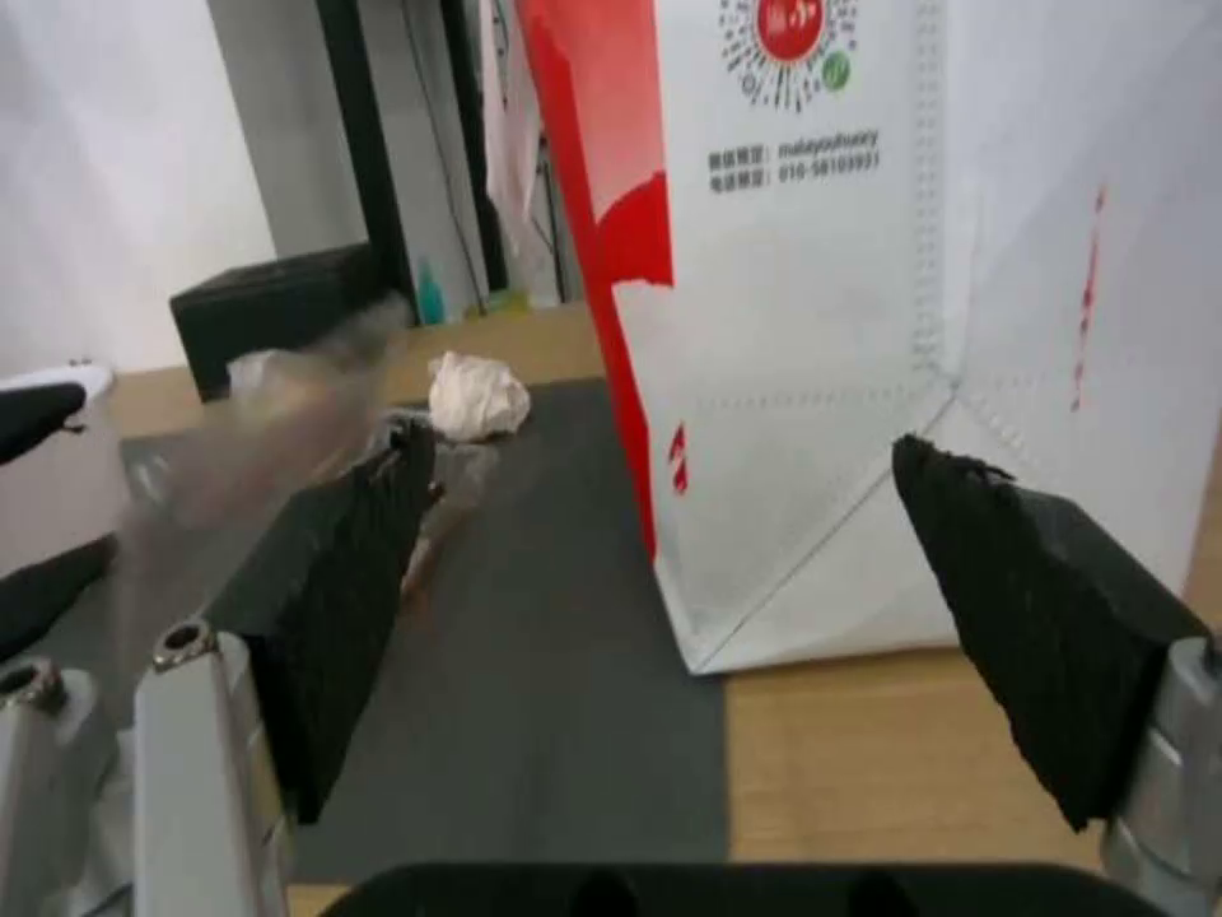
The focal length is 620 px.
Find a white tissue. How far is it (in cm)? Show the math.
Position in the image: (477, 399)
Edges: (429, 396), (528, 396)
Size in the image = 528 - 429 = 99 px
Actual size ≈ 8.3 cm
Distance = focal length × actual size / size in the image = 620 × 8.3 / 99 = 52.0 cm
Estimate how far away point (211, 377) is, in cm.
71.9
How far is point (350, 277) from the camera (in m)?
0.726
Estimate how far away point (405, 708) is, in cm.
31.2
